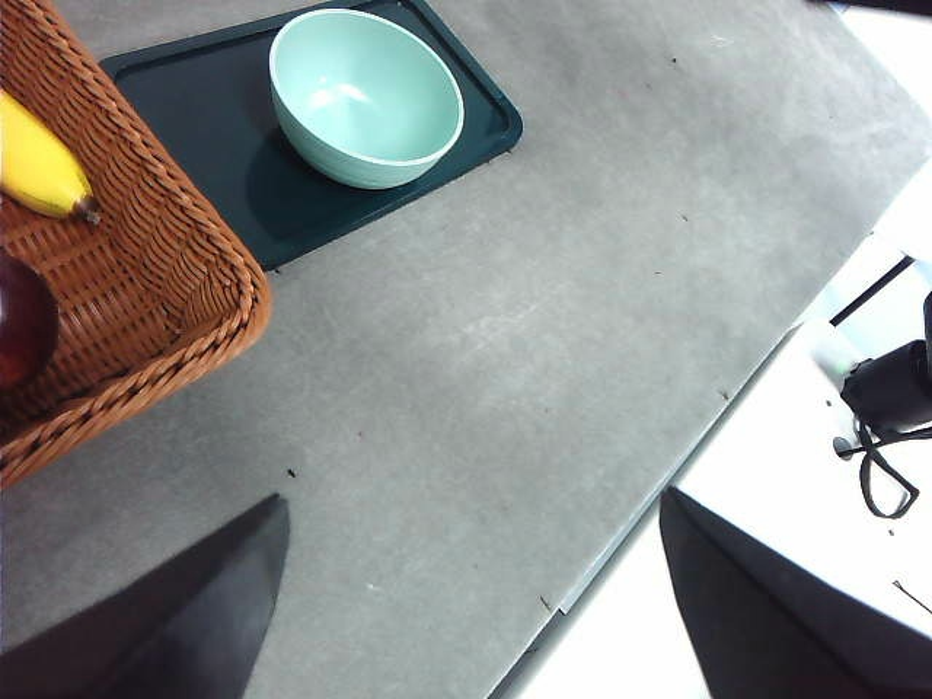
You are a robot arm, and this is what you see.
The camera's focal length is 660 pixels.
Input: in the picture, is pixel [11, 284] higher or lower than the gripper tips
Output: Higher.
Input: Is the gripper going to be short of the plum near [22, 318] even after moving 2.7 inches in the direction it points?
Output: Yes.
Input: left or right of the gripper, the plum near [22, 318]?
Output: Left.
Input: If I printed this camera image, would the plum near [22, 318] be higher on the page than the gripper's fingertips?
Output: Yes.
